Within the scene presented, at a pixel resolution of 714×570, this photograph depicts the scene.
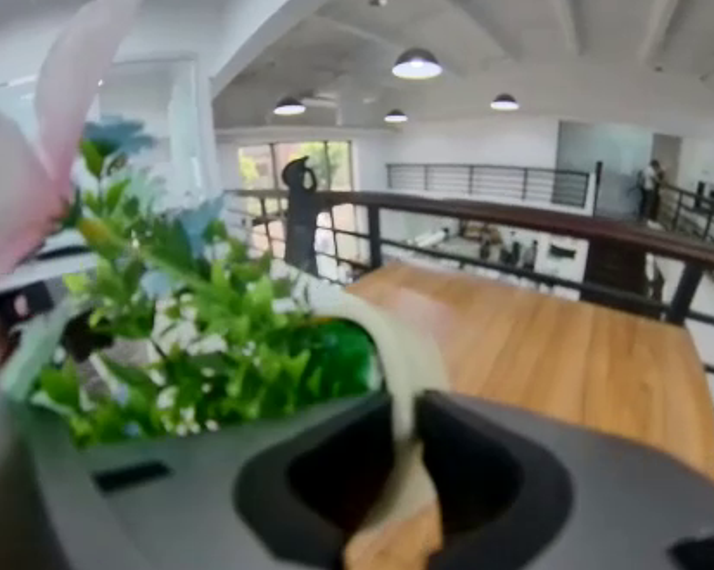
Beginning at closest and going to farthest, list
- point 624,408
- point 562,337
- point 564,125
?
point 624,408 → point 562,337 → point 564,125

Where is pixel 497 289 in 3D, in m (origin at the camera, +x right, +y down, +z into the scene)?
(0.427, 0.018, 0.721)

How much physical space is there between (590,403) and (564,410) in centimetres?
5.8

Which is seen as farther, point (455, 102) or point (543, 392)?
point (455, 102)

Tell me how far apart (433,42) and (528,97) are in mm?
2527

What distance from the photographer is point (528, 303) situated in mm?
630

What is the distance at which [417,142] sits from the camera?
694.4cm

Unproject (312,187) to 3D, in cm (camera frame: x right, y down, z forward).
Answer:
(-22.9, -47.3, 122.9)

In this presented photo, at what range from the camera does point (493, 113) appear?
5.041 metres

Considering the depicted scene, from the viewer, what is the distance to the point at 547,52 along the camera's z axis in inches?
127.16

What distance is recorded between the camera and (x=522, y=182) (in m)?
5.320

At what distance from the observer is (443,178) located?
22.399 feet

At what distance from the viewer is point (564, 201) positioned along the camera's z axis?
4.740m

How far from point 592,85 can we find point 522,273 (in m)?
6.286

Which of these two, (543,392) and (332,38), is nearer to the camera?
(543,392)

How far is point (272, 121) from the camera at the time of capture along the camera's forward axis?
16.999 ft

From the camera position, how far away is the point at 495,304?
653 millimetres

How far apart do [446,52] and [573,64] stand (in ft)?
9.191

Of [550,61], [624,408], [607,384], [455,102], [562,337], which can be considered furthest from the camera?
[455,102]

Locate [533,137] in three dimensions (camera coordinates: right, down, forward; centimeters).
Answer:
(410.1, -355.1, 470.3)

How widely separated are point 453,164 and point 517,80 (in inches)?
108.86

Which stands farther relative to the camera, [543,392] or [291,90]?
[291,90]

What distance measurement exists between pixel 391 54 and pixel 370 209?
5.300 m
